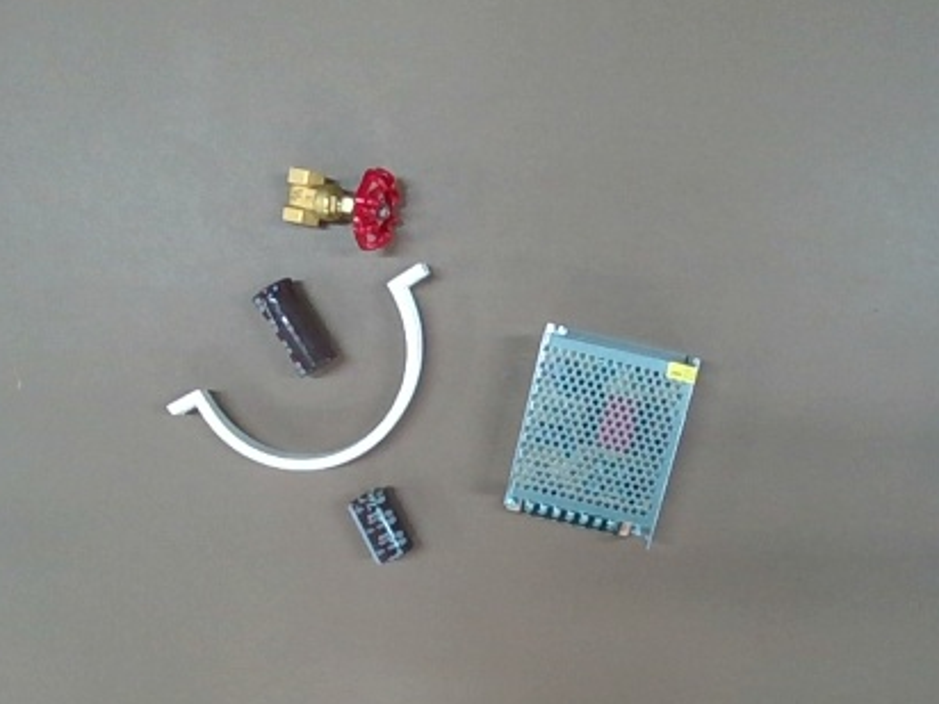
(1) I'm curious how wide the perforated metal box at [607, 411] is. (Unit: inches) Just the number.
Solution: 4
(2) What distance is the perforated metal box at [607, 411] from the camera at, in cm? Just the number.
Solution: 57
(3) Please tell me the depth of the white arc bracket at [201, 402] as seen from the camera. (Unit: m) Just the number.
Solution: 0.59
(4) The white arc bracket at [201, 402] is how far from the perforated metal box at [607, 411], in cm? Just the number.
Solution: 27
